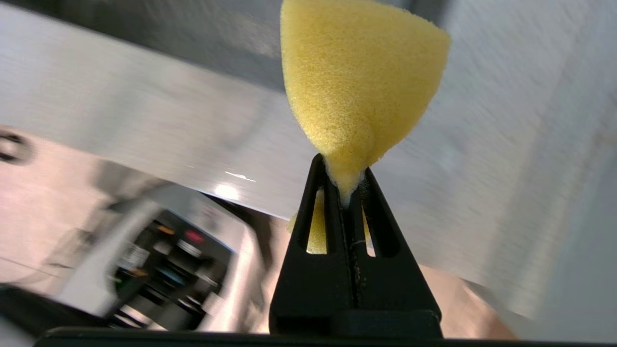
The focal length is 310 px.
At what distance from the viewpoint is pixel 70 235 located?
1242mm

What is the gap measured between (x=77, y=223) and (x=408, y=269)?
151.0 cm

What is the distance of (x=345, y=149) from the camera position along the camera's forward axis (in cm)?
10.2

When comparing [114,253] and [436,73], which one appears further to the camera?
[114,253]

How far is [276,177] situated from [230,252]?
782 millimetres

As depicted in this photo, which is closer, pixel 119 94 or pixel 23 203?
pixel 119 94

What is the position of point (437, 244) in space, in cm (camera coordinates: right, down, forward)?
(10.9, 6.0, 26.4)

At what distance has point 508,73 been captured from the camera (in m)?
0.251

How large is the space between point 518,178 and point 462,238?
0.219 feet

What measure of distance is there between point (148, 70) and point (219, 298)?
3.007ft

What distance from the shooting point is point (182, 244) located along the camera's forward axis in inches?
38.50

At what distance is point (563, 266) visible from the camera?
0.683 feet

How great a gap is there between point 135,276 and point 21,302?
2.035 feet

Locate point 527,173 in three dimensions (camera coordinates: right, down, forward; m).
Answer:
(0.176, 0.000, 0.250)

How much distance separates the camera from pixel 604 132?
240 millimetres

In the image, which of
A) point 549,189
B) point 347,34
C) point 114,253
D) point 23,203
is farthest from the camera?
point 23,203

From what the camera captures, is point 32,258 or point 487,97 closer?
point 487,97

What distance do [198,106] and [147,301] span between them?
33.73 inches

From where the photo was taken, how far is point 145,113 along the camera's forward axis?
0.266 m

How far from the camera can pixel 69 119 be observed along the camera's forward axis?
27.1 cm

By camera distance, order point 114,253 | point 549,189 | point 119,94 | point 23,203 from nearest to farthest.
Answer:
point 549,189
point 119,94
point 114,253
point 23,203

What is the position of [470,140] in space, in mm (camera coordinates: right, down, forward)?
(132, -27, 256)

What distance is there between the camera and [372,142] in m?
0.105
